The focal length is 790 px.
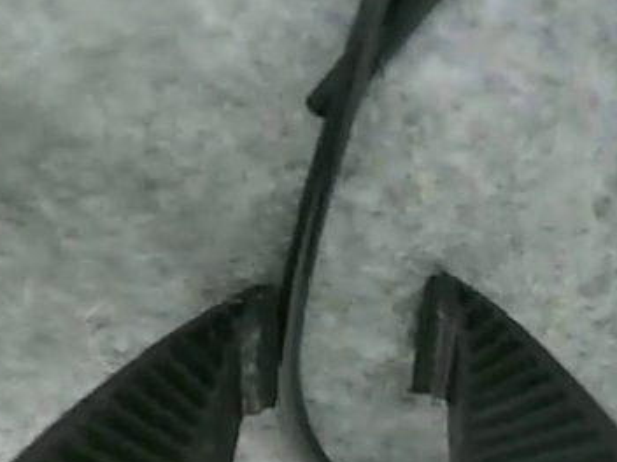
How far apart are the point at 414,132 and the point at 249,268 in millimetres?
33

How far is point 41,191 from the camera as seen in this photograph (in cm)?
11.3

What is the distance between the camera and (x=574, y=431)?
0.093 meters

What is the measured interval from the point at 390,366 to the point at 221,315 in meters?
0.032

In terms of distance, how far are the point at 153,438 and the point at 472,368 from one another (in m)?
0.040

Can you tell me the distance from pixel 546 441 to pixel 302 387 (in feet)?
0.163

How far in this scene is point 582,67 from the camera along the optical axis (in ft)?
0.335

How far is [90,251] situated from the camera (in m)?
0.119

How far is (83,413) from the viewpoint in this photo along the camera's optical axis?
0.096m

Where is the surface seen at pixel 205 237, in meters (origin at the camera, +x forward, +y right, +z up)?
(0.117, -0.015, -0.001)

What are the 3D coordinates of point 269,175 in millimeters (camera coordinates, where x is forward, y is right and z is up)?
(112, -6, 8)

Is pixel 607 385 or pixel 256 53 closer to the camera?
pixel 256 53

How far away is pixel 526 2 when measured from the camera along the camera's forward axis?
0.321 feet

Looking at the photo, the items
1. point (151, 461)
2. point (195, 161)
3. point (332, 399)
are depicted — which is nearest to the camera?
point (151, 461)

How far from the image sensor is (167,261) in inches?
4.71

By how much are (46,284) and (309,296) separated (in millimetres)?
40

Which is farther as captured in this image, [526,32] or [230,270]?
[230,270]

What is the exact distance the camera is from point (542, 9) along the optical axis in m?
0.098

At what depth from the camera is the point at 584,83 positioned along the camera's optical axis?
0.103 m

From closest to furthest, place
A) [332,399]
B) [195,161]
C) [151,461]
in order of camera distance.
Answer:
1. [151,461]
2. [195,161]
3. [332,399]

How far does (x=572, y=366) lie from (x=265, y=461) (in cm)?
5.4

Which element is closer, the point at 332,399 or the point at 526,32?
the point at 526,32

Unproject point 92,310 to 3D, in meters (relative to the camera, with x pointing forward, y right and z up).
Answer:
(0.125, -0.033, -0.012)
